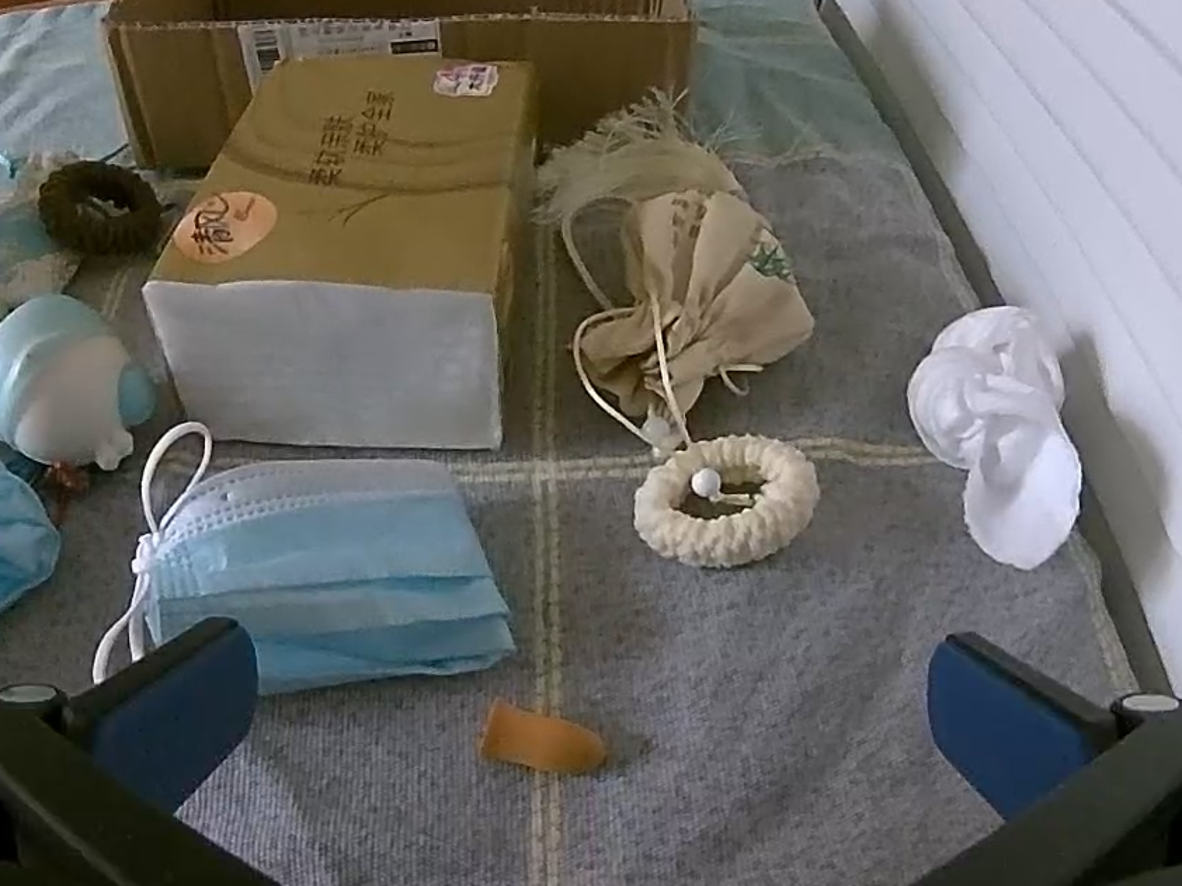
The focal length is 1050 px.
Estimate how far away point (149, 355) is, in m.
0.323
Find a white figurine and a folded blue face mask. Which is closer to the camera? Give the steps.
White figurine: at (66, 385), depth ≈ 26.2 cm
Folded blue face mask: at (339, 569), depth ≈ 22.5 cm
Depths: 22.5 < 26.2
Closer: folded blue face mask
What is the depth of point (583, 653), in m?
0.247
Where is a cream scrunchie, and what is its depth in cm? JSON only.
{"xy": [722, 504], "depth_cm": 27.6}
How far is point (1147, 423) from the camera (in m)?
0.269
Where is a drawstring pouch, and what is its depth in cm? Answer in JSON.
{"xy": [704, 287], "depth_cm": 29.4}
